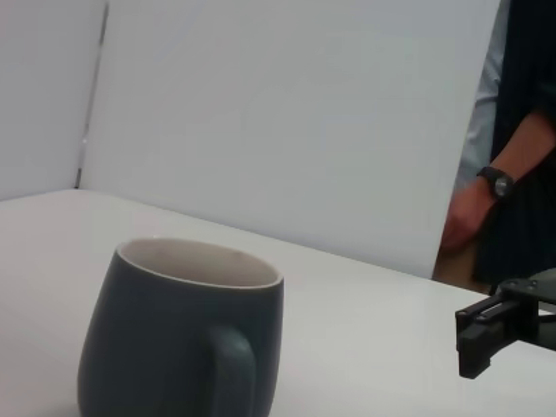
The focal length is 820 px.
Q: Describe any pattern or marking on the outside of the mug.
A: The outside of the mug is a plain, solid dark colour with no visible pattern.
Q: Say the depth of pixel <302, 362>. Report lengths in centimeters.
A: It's 53 centimeters away.
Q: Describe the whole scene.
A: A dark blue-grey mug with a pale interior stands in the foreground on a white surface, its handle facing the camera. Plain white panels rise behind it, and part of a person wearing a dark wristwatch is visible at the right. A dark gripper-like part pokes in at the lower right edge.
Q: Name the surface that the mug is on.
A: A plain white tabletop.
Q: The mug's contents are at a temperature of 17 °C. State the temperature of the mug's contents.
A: The mug's contents are at 17 °C.
